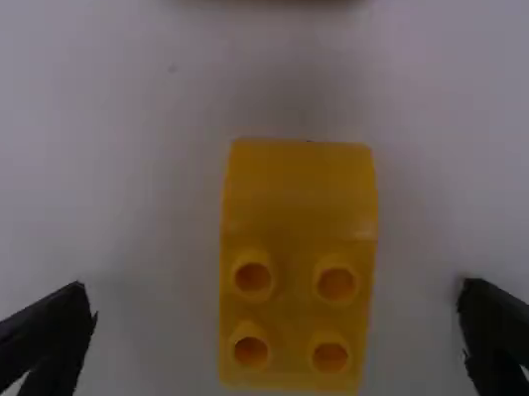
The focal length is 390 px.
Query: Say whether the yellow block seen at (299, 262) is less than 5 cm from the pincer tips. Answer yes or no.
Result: yes
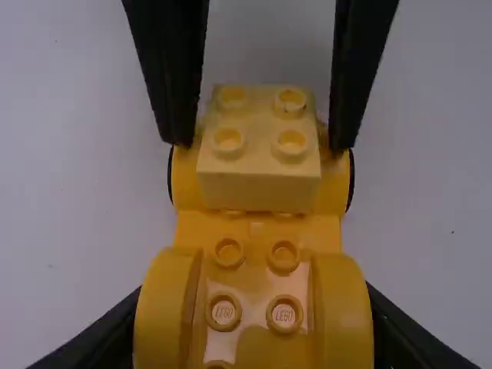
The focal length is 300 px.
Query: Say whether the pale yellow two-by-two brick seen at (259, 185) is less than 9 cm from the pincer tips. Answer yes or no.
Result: yes
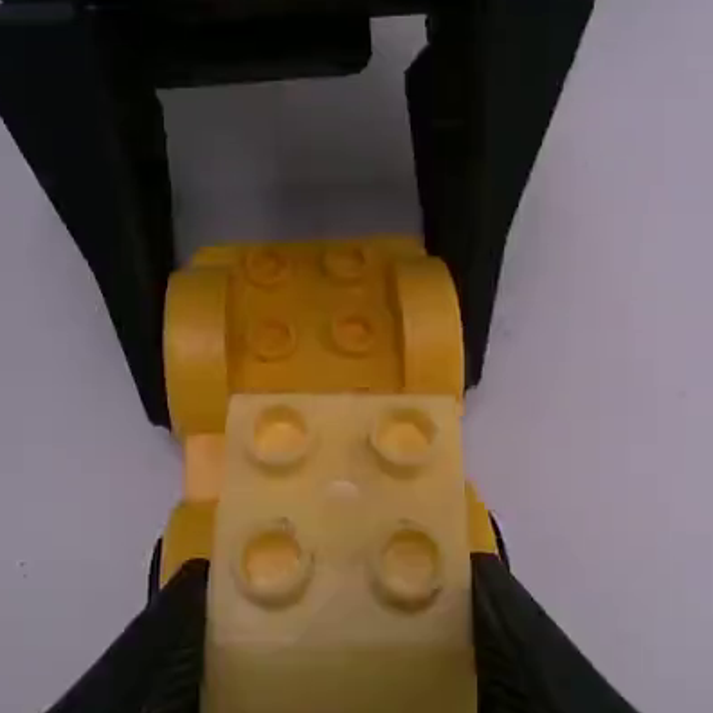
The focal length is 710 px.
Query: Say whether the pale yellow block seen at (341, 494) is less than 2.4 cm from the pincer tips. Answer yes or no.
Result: yes
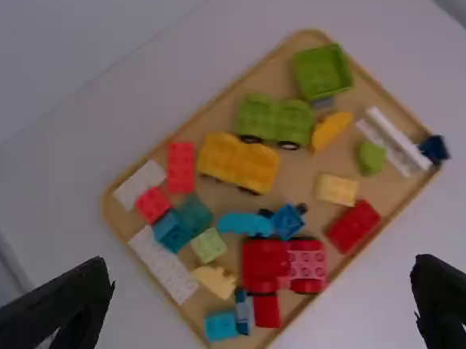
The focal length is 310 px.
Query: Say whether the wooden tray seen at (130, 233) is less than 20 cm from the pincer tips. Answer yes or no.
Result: no
